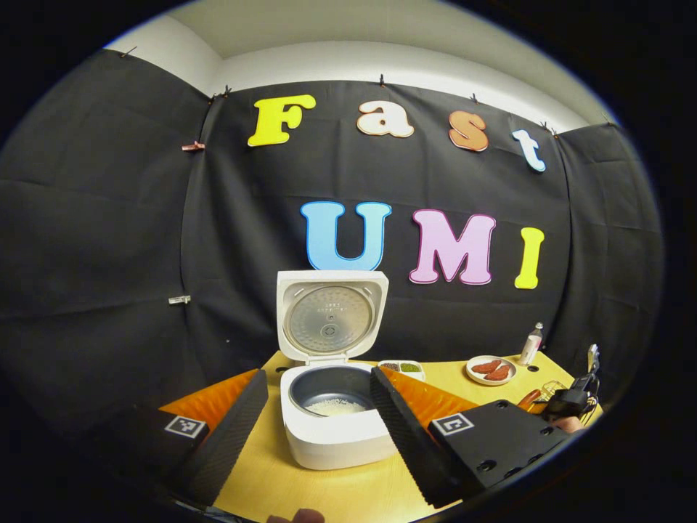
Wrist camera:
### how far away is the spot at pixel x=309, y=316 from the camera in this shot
~19.2 inches

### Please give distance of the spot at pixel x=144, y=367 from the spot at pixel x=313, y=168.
~43.0 inches

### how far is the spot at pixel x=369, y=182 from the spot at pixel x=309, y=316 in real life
~24.3 inches

